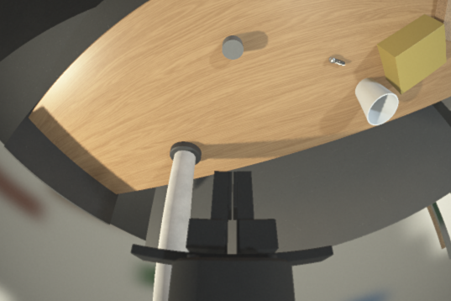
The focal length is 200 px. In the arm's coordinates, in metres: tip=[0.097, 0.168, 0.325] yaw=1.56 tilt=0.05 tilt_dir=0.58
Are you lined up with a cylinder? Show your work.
Cylinder: at (233, 47)
Where the gripper would land: (229, 44)
Offset right in the image ~ 0.006 m
Offset up in the image ~ -0.007 m
Image right, in the arm's axes = (cos(yaw), sin(yaw)) = (cos(1.56), sin(1.56)) = (0.011, 1.000)
Image up, in the arm's axes = (-sin(yaw), cos(yaw)) = (-1.000, 0.011)
Move = offset right * image right + offset up * image up = 0.006 * (0.011, 1.000) + (-0.007) * (-1.000, 0.011) = (0.007, 0.006) m
New position = tip + move = (0.097, 0.168) + (0.007, 0.006) = (0.104, 0.174) m
Length of the move = sqrt(0.007**2 + 0.006**2) = 0.009 m
Lined up (within 0.02 m)? 0.009 < 0.02, so yes
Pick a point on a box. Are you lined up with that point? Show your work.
Box: at (413, 52)
Where the gripper would land: (229, 44)
Offset right in the image ~ 0.373 m
Offset up in the image ~ 0.047 m (measured in the arm's xy plane; from this camera angle, the point appears below the landing spot)
Image right, in the arm's axes = (cos(yaw), sin(yaw)) = (cos(1.56), sin(1.56)) = (0.011, 1.000)
Image up, in the arm's axes = (-sin(yaw), cos(yaw)) = (-1.000, 0.011)
Move = offset right * image right + offset up * image up = 0.373 * (0.011, 1.000) + 0.047 * (-1.000, 0.011) = (-0.043, 0.374) m
New position = tip + move = (0.097, 0.168) + (-0.043, 0.374) = (0.054, 0.542) m
Length of the move = sqrt((-0.043)**2 + 0.374**2) = 0.376 m
Lined up (within 0.02 m)? 0.376 >= 0.02, so no
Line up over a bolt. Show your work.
Bolt: at (336, 60)
Where the gripper would land: (229, 44)
Offset right in the image ~ 0.218 m
Offset up in the image ~ -0.028 m
Image right, in the arm's axes = (cos(yaw), sin(yaw)) = (cos(1.56), sin(1.56)) = (0.011, 1.000)
Image up, in the arm's axes = (-sin(yaw), cos(yaw)) = (-1.000, 0.011)
Move = offset right * image right + offset up * image up = 0.218 * (0.011, 1.000) + (-0.028) * (-1.000, 0.011) = (0.030, 0.218) m
New position = tip + move = (0.097, 0.168) + (0.030, 0.218) = (0.127, 0.386) m
Length of the move = sqrt(0.030**2 + 0.218**2) = 0.220 m
Already lined up (within 0.02 m)? 0.220 >= 0.02, so no
